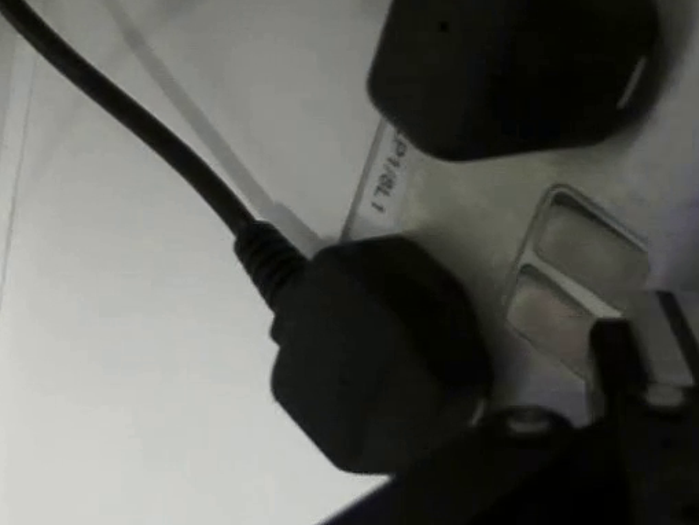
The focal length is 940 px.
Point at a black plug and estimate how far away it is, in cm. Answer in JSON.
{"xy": [381, 359], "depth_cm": 19.3}
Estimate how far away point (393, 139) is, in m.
0.213
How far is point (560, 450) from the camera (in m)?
0.118
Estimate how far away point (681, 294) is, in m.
0.164
